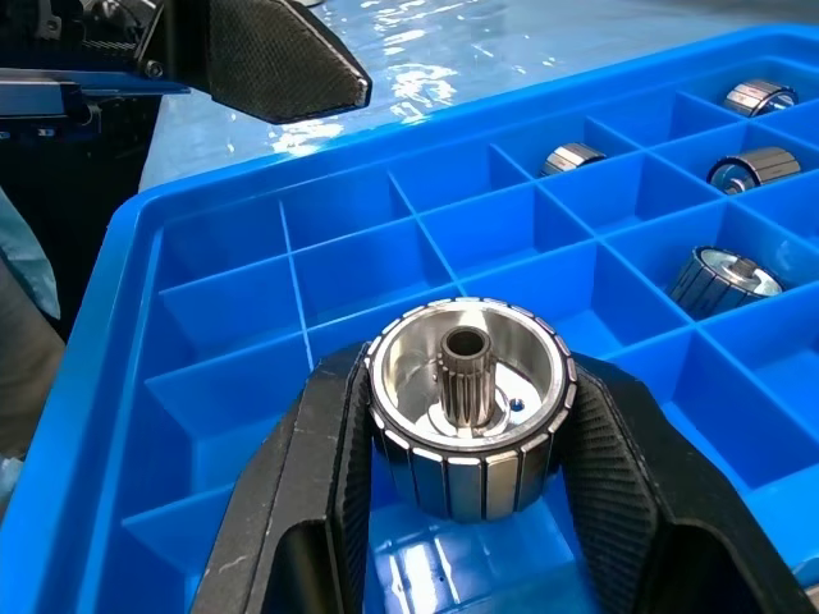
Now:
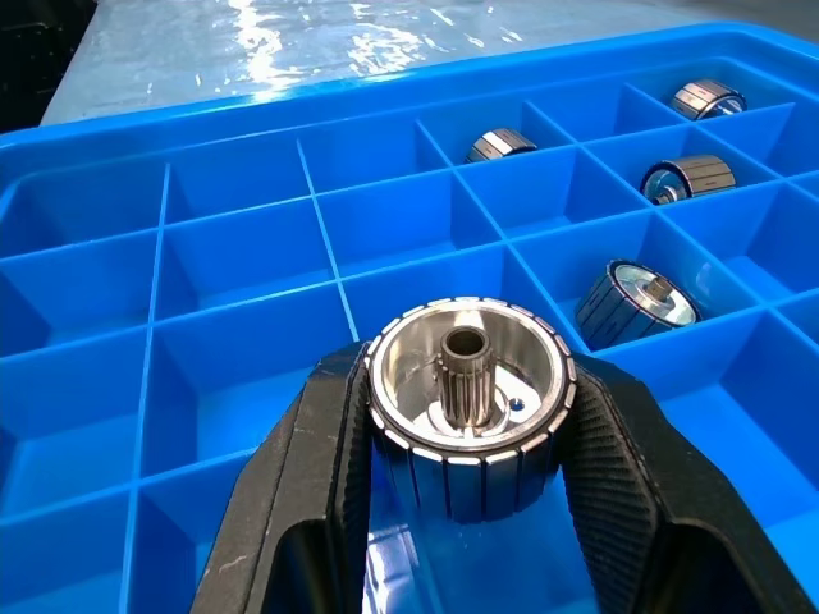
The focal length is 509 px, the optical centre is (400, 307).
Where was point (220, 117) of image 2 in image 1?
[325, 156]
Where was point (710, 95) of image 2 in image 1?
[762, 93]
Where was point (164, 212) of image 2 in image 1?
[288, 241]
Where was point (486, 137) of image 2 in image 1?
[558, 152]
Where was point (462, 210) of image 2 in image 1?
[548, 217]
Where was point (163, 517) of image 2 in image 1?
hidden
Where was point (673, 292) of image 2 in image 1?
[757, 270]
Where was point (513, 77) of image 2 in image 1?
[575, 97]
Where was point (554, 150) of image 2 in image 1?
[623, 157]
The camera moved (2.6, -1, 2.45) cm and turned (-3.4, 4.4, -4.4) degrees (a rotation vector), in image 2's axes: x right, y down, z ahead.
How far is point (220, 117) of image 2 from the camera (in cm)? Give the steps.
In image 1: (325, 156)
Lens distortion: small
With the camera's turn undone = (325, 156) rotated by (3.4, -4.4, 4.4) degrees = (296, 113)
Shift in x = 296 - 220 = 76 px
Pixels from centre = 296 - 400 = -104 px
Depth = (focal length * move right - pixels from centre * move ahead) / shift = (509 * 2.6 - (-104) * 2.45) / 76 = (1323.4 - (-254.8)) / 76 = 1578.2 / 76 = 20.8 cm
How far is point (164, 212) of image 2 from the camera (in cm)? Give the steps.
In image 1: (288, 241)
Lens distortion: small
With the camera's turn undone = (288, 241) rotated by (3.4, -4.4, 4.4) degrees = (252, 198)
Shift in x = 252 - 164 = 88 px
Pixels from centre = 252 - 400 = -148 px
Depth = (focal length * move right - pixels from centre * move ahead) / shift = (509 * 2.6 - (-148) * 2.45) / 88 = (1323.4 - (-362.6)) / 88 = 1686 / 88 = 19.2 cm
